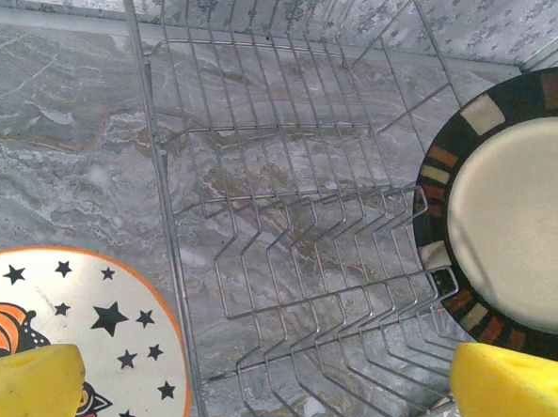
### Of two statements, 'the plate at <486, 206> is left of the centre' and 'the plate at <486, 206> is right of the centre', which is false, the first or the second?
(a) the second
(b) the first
b

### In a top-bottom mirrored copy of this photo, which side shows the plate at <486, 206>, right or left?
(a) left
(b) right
b

